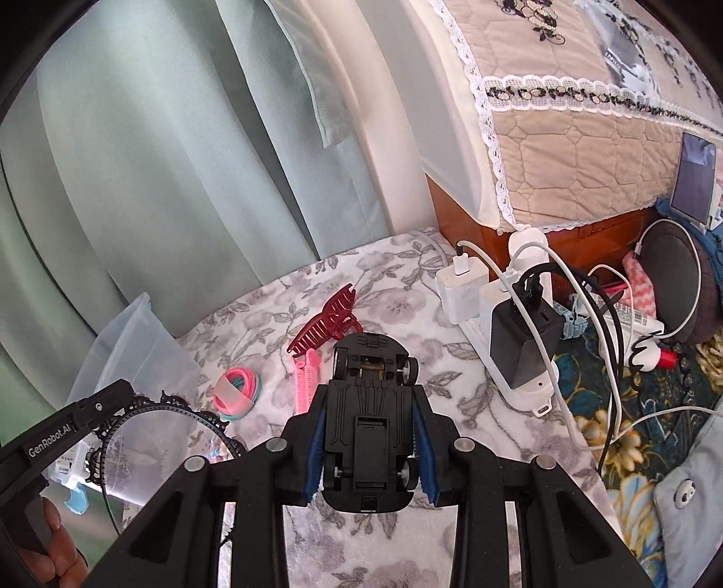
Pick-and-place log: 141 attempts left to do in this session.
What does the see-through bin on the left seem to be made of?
It seems to be made of clear plastic.
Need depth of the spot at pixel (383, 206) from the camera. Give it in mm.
approximately 446 mm
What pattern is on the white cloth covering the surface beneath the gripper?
It has a grey pattern of flowers and leaves.
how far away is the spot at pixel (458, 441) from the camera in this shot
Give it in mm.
approximately 77 mm
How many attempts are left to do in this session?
141 attempts
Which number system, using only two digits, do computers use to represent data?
Binary
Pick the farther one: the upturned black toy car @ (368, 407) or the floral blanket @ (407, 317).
the floral blanket
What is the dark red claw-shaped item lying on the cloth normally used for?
Holding hair in place
